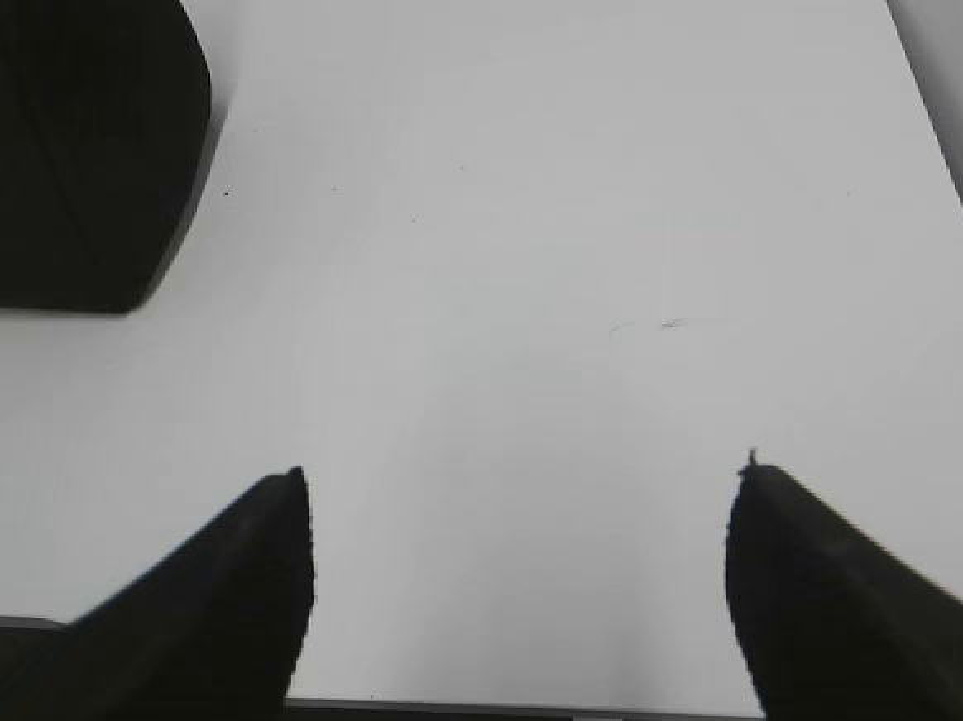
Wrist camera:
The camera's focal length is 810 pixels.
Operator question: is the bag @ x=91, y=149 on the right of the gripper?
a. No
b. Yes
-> a. No
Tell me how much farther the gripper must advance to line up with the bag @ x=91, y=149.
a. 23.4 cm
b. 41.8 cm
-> a. 23.4 cm
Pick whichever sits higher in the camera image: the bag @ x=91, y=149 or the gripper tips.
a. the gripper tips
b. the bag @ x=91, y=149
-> b. the bag @ x=91, y=149
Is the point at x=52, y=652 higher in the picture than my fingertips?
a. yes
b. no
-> b. no
